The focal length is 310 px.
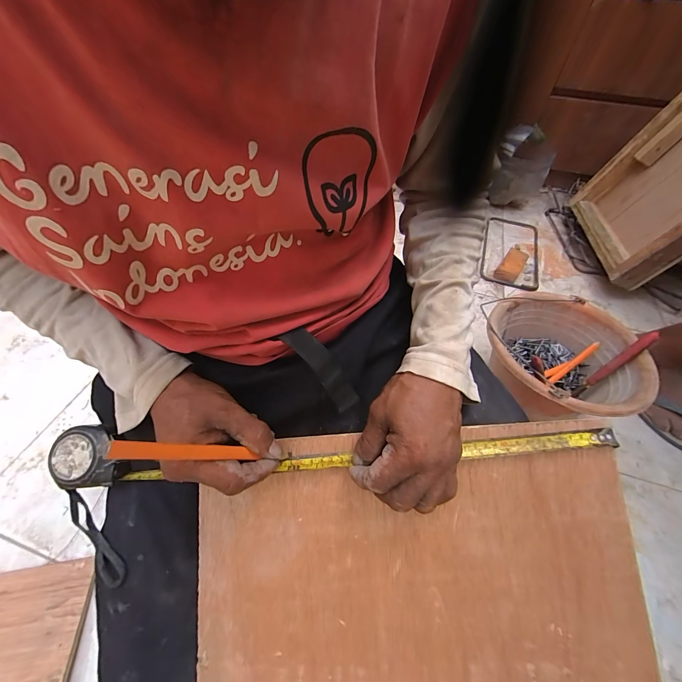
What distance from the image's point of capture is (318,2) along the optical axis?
14.7cm

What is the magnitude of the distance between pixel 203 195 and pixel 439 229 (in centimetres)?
23.5

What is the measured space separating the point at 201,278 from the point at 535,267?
951mm

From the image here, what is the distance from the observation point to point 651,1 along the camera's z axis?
82.9cm

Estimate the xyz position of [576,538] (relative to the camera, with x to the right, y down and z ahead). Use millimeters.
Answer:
(215, 180, 285)

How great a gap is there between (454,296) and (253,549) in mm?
312

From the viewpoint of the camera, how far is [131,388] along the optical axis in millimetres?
274

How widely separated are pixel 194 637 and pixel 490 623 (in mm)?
271

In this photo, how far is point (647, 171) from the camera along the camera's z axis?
0.85m

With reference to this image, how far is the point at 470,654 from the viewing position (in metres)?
0.28

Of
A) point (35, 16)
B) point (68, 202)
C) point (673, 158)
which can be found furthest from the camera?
point (673, 158)

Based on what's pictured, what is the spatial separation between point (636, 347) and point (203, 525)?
0.69m

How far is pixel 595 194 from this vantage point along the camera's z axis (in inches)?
37.44

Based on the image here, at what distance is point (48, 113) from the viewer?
5.67 inches

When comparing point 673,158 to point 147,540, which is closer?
point 147,540

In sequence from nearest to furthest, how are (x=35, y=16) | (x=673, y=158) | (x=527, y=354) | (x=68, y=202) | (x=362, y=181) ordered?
(x=35, y=16) → (x=68, y=202) → (x=362, y=181) → (x=527, y=354) → (x=673, y=158)

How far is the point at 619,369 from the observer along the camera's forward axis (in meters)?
0.54

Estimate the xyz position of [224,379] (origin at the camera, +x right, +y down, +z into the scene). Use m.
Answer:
(-0.116, 0.038, 0.308)

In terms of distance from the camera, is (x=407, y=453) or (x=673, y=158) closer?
(x=407, y=453)

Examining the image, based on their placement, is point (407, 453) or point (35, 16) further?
point (407, 453)

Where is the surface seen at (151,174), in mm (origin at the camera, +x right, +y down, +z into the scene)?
(-102, -90, 168)

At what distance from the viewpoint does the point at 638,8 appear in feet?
2.78

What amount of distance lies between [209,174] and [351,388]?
0.699 feet
